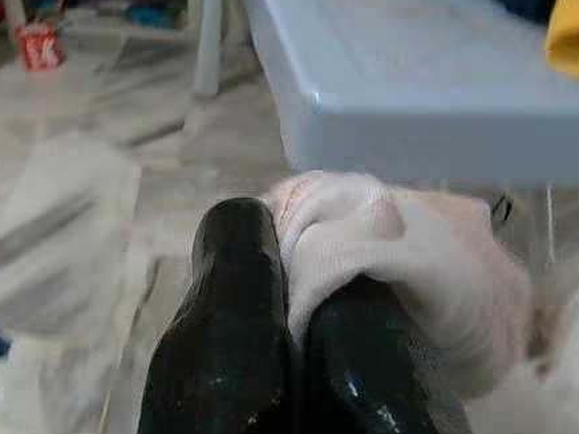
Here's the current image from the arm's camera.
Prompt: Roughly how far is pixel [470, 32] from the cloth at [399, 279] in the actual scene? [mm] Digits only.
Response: 301

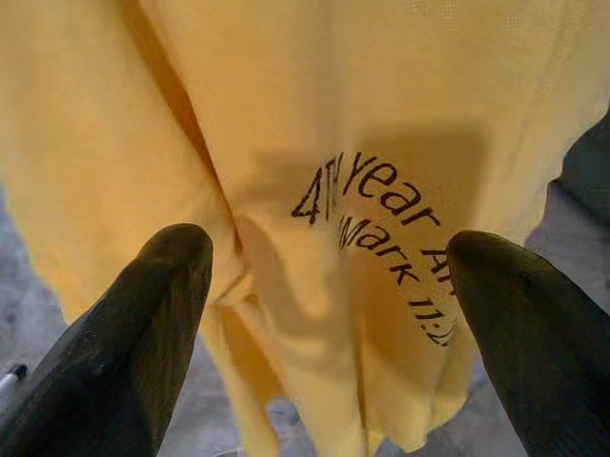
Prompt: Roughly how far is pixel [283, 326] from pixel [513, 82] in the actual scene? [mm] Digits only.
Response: 128

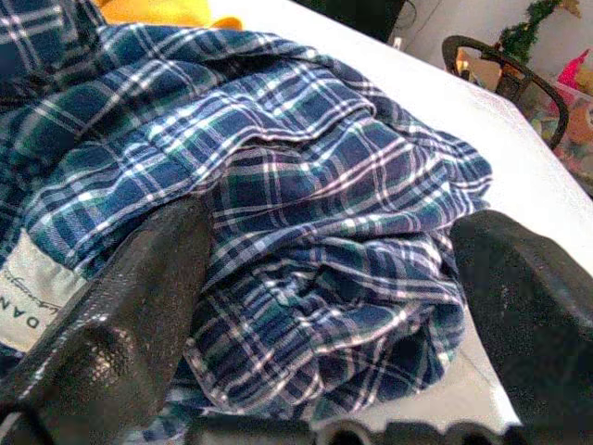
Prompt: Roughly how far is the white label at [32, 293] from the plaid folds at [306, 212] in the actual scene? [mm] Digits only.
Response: 75

